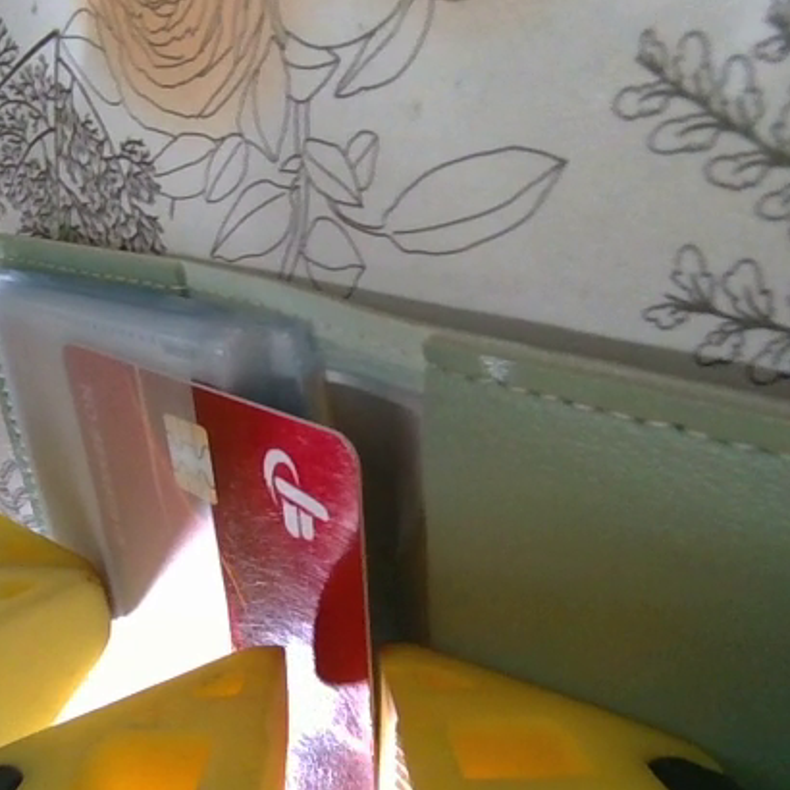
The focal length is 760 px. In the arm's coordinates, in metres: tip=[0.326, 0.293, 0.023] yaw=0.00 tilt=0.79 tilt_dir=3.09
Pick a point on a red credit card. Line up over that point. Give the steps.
Red credit card: pixel (301, 490)
Spot straight below the gripper: (331, 679)
Gap right in the image ≈ 0.000 m
Gap up in the image ≈ 0.028 m
Image right, in the arm's axes = (cos(yaw), sin(yaw)) = (cos(0.00), sin(0.00)) = (1.000, 0.000)
Image up, in the arm's axes = (-sin(yaw), cos(yaw)) = (0.000, 1.000)
Move = gap right * image right + gap up * image up = 0.000 * (1.000, 0.000) + 0.028 * (0.000, 1.000) = (0.000, 0.028) m
New position = tip + move = (0.326, 0.293) + (0.000, 0.028) = (0.326, 0.321) m
Distance to move = sqrt(0.000^2 + 0.028^2) = 0.028 m
Lined up before moving (within 0.02 m)? 0.028 >= 0.02, so no
